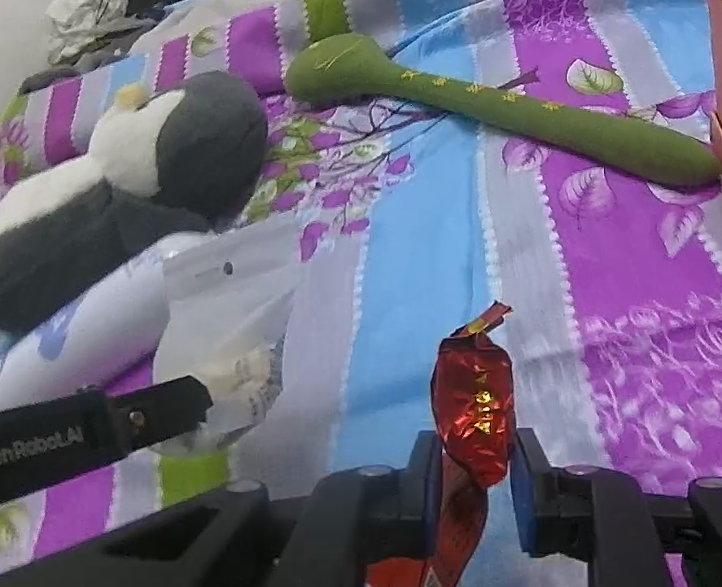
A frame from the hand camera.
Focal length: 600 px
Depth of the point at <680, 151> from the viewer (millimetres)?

311 millimetres, roughly.

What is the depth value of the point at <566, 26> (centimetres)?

Estimated at 50.4 centimetres.

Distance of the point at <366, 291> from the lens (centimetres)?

Looks like 34.7 centimetres.

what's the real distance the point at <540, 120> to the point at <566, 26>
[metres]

approx 0.191 metres

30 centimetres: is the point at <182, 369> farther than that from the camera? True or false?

false

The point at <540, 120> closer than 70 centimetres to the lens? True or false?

true

